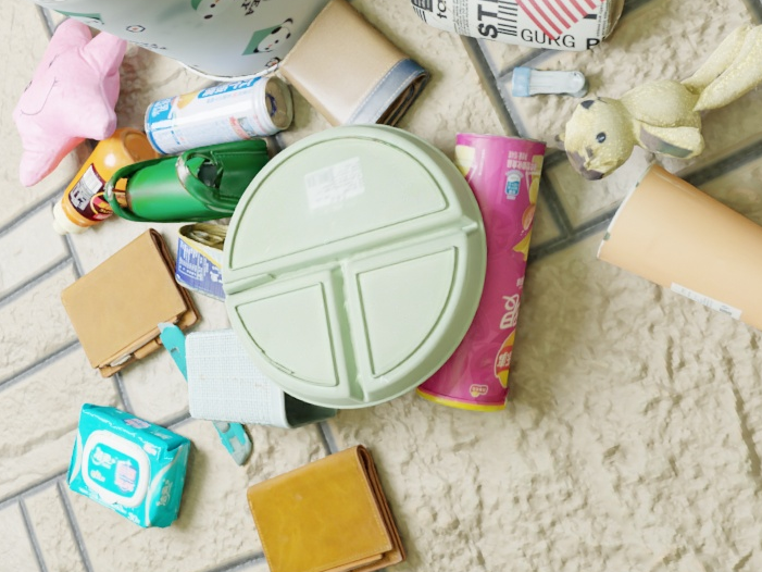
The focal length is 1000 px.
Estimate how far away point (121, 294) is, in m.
0.985
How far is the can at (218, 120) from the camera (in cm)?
92.4
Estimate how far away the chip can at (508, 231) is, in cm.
78.3
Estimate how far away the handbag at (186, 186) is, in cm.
89.8
